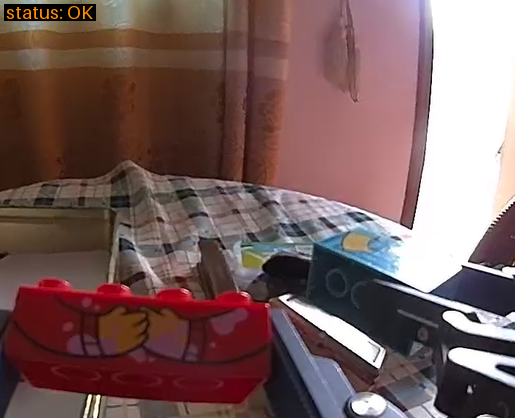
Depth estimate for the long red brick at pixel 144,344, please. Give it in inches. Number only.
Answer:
4
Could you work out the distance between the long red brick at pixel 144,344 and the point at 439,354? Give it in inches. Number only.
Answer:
4
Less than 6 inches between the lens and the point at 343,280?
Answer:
no
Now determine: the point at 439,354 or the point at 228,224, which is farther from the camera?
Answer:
point at 228,224
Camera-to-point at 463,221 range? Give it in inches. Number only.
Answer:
65
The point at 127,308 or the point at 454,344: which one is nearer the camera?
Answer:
point at 127,308
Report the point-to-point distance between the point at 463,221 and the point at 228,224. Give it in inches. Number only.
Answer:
59
